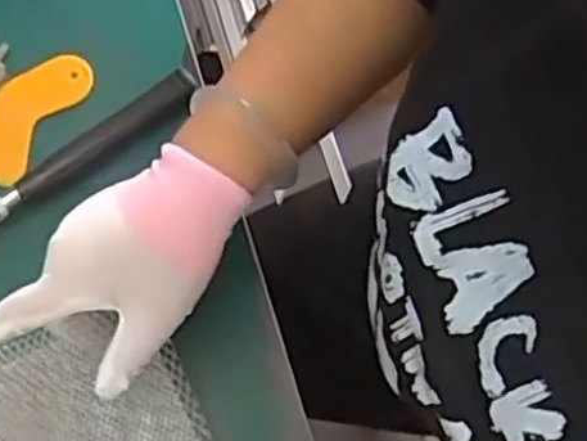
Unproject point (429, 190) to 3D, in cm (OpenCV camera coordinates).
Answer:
(5.5, -1.2, 35.3)

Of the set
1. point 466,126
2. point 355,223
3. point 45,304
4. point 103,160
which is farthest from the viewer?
point 355,223

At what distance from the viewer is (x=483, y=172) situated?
33.8 centimetres

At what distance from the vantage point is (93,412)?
1.643ft

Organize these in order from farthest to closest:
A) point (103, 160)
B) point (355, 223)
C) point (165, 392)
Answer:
point (355, 223) > point (103, 160) > point (165, 392)

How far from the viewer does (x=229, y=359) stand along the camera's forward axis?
1.713 ft

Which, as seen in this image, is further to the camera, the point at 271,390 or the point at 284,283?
the point at 284,283

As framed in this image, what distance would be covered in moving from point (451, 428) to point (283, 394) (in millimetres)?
182

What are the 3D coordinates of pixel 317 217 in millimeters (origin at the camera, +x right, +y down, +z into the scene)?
(20, -2, 728)

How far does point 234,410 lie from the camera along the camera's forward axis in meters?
0.52

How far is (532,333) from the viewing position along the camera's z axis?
32.6 centimetres

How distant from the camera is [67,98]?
22.87 inches

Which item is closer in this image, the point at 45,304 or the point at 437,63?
the point at 437,63

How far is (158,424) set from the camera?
502 mm

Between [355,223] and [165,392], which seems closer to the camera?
[165,392]

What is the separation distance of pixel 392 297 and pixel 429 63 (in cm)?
10.5

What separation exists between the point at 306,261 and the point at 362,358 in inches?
3.78

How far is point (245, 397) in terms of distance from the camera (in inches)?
20.44

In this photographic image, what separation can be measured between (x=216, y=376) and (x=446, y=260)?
0.690ft

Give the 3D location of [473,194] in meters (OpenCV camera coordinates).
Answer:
(0.070, -0.010, 0.343)

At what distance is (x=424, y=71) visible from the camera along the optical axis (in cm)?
34.8

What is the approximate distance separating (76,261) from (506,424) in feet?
0.79

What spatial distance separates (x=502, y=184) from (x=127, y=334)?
0.747ft
